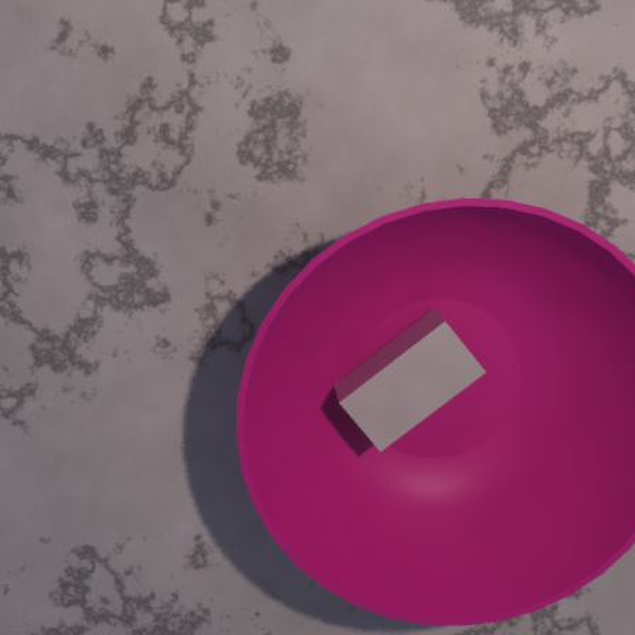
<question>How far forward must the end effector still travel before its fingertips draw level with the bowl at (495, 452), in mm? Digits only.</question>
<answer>300</answer>
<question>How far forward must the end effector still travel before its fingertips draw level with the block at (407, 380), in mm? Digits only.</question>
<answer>275</answer>
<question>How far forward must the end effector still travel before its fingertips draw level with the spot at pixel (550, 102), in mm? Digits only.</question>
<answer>299</answer>
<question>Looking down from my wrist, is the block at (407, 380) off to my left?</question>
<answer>nope</answer>
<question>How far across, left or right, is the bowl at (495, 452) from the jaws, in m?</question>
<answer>right 0.108</answer>
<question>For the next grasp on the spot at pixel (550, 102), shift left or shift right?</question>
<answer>right</answer>
